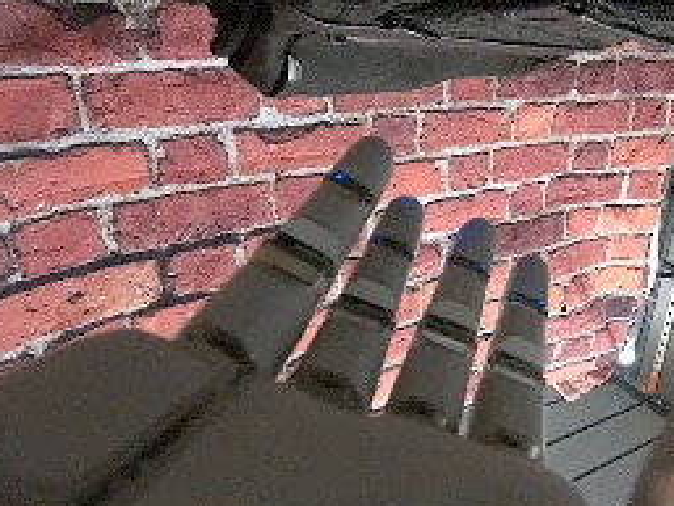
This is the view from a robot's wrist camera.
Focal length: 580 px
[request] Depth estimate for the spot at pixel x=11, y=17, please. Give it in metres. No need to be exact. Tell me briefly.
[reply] Somewhere near 0.67 meters.
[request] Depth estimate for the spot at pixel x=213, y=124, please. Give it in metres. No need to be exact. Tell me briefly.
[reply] Somewhere near 0.79 meters.
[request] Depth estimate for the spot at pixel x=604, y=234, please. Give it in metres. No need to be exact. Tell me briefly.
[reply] Somewhere near 1.16 meters.
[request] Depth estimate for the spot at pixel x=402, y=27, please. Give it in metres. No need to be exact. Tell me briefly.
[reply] Somewhere near 0.33 meters.
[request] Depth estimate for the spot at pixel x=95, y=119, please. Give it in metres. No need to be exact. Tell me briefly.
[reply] Somewhere near 0.73 meters.
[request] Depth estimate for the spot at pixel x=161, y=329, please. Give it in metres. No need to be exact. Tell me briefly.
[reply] Somewhere near 0.85 meters.
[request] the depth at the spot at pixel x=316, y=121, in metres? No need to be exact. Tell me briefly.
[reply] Somewhere near 0.85 meters.
